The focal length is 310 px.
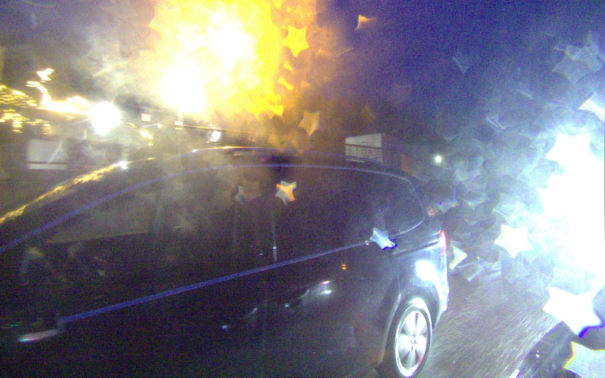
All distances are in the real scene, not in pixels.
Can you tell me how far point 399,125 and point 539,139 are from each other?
4540cm

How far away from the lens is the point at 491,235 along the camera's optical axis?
931 cm

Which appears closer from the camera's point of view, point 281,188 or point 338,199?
point 281,188

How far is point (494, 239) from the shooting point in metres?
9.15

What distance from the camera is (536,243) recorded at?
28.1ft

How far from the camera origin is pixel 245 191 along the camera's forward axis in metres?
1.78

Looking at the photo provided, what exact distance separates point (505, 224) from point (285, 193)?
1233cm

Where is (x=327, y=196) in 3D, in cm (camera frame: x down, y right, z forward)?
(7, 20, 213)

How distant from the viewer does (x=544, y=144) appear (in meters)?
28.0

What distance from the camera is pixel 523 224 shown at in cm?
1172

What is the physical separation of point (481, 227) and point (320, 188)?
10632 millimetres

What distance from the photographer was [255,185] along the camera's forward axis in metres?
1.73

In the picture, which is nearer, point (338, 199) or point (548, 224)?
point (338, 199)

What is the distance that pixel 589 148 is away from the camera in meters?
56.2

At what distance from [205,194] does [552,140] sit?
35.0 m

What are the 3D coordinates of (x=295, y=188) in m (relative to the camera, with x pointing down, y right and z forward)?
(0.02, -0.02, 1.83)

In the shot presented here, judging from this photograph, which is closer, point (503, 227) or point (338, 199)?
point (338, 199)

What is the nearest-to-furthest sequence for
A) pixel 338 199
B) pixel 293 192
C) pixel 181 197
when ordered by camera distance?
pixel 181 197 → pixel 293 192 → pixel 338 199

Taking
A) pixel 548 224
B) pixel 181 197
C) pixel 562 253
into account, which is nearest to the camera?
pixel 181 197

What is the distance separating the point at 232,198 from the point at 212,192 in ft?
0.88

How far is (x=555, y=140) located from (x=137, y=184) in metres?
35.3

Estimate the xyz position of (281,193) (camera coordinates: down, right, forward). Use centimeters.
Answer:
(4, -10, 184)

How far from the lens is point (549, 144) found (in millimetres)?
27723
